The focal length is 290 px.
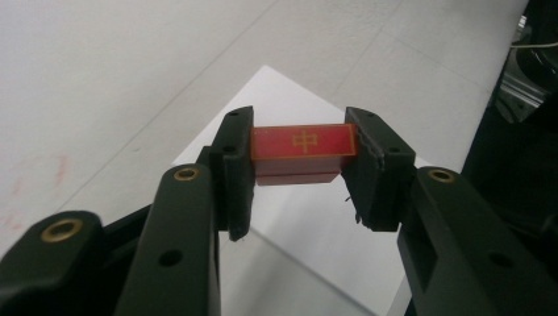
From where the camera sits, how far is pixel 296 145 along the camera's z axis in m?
0.079

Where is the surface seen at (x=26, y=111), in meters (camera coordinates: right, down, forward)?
(-0.169, -0.032, 0.190)

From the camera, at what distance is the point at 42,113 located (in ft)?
0.625

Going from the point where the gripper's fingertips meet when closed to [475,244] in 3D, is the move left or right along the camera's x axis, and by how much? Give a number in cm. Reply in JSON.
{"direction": "right", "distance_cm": 3.1}

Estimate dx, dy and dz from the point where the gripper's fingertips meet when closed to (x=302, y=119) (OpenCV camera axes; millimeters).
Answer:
(12, -24, 99)

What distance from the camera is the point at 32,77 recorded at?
0.201m

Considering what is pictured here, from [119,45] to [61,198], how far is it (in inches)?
4.80

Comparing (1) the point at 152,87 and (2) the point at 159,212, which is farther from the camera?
(1) the point at 152,87

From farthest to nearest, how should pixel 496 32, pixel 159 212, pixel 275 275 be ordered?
pixel 496 32, pixel 275 275, pixel 159 212

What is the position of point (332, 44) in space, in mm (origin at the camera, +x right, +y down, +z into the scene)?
(45, -97, 242)

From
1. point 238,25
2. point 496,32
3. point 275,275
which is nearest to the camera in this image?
point 275,275

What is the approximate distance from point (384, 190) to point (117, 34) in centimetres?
24.1

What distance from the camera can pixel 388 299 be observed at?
16.4 cm

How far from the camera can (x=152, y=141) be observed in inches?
7.49

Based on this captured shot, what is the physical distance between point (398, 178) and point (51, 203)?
19.3cm

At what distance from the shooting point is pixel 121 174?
179 mm

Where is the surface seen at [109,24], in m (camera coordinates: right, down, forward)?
(-0.135, -0.107, 0.227)

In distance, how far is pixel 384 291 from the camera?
16.5 cm

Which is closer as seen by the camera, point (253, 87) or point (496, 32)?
point (253, 87)

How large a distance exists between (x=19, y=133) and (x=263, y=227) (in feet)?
0.556

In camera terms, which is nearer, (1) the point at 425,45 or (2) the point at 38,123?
(2) the point at 38,123

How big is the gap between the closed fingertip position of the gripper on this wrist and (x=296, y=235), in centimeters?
8.4

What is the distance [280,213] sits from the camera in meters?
0.178

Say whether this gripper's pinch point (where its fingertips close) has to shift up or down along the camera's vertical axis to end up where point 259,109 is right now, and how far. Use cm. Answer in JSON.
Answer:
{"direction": "up", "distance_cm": 3.0}

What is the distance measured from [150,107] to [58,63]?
0.079 meters

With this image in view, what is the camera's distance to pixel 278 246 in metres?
0.170

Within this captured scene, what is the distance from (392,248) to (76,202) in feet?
0.636
